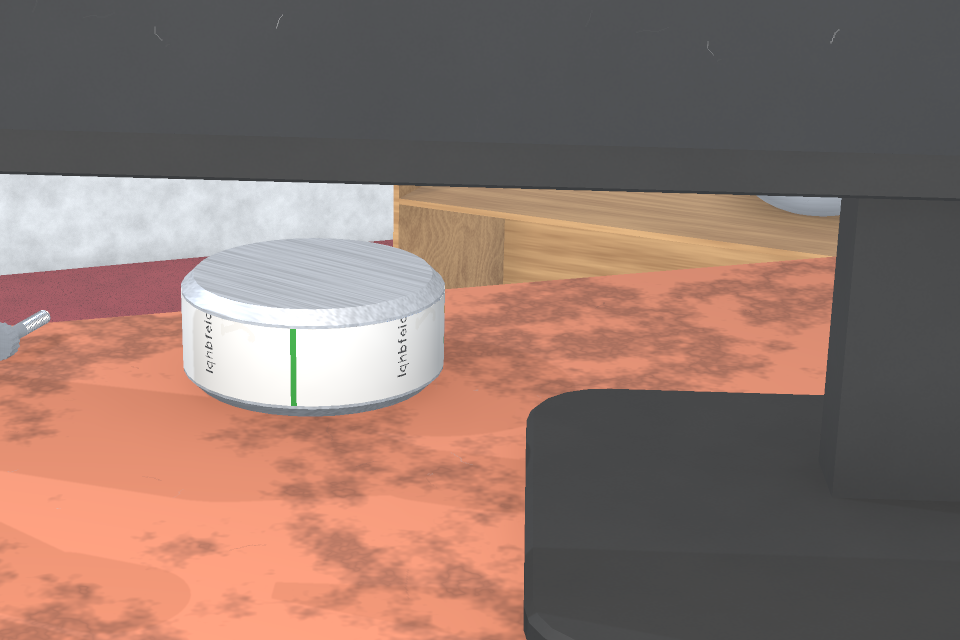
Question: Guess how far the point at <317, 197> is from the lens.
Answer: Looking through the camera, the point at <317, 197> is about 154.7 inches away.

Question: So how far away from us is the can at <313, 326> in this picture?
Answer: The estimated depth of the can at <313, 326> from the camera is 22.0 inches.

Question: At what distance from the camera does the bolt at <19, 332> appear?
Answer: Seen from the camera, the bolt at <19, 332> lies at a depth of 24.4 inches.

